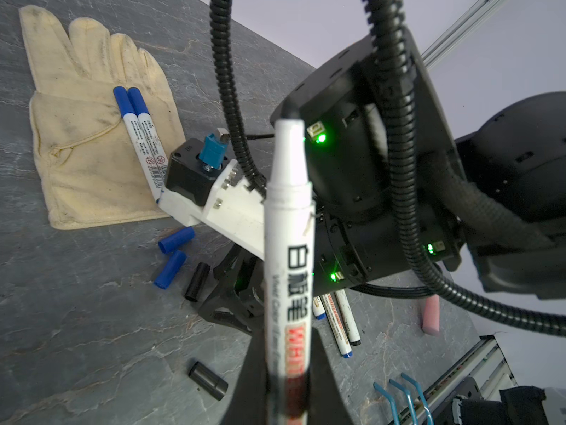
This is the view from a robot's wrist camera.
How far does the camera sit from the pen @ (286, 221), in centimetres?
5.5 cm

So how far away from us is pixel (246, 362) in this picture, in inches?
2.7 in

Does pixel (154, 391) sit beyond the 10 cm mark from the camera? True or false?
true

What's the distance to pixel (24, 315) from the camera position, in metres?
0.167 m

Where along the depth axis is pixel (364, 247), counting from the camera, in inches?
5.5 in

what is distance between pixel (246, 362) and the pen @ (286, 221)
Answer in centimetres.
4.1 cm

